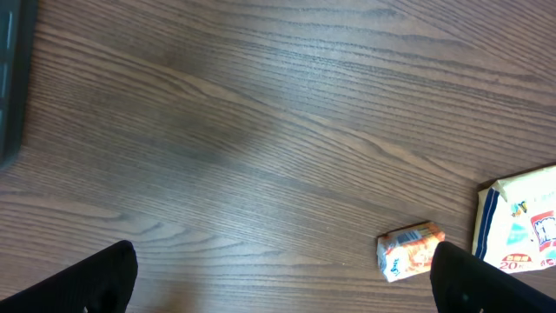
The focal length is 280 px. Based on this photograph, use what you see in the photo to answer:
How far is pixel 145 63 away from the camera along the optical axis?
0.257 m

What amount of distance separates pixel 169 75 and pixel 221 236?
0.181 meters

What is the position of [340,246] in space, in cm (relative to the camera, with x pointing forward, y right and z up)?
(34.7, 7.6, -11.0)

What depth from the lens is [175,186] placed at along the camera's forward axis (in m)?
0.298

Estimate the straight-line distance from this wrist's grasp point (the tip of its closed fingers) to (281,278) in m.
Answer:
0.283

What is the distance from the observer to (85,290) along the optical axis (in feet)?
0.235

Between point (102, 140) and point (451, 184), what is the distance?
0.389 m

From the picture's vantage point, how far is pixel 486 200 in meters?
0.334

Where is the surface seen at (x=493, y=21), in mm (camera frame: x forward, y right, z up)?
(281, 216, 137)

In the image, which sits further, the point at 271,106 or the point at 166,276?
the point at 166,276

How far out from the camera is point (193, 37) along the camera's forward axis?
255 millimetres

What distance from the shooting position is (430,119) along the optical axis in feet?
1.007

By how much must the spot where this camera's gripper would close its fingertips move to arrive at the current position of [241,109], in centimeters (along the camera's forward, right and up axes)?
(18.6, -3.6, 8.1)

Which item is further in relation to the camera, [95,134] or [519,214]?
[519,214]

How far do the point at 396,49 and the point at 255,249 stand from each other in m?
0.266

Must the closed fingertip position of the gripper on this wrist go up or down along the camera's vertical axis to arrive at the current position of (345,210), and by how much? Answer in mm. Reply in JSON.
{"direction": "down", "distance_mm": 29}

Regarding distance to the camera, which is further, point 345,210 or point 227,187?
point 345,210

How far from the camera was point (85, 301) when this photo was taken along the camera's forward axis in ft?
0.236

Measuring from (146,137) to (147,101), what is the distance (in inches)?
1.42

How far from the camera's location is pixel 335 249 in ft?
1.140

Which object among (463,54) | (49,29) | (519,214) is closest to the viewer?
(49,29)

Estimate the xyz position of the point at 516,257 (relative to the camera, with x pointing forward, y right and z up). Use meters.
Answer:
(0.335, 0.285, -0.121)

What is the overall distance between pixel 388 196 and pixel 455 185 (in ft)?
0.278

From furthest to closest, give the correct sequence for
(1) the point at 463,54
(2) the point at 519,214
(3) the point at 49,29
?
(2) the point at 519,214
(1) the point at 463,54
(3) the point at 49,29

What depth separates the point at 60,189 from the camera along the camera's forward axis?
28.5cm

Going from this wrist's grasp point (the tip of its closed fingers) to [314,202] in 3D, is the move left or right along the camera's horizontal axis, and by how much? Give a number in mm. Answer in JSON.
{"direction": "right", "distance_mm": 41}

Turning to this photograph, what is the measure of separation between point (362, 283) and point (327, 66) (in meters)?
0.278
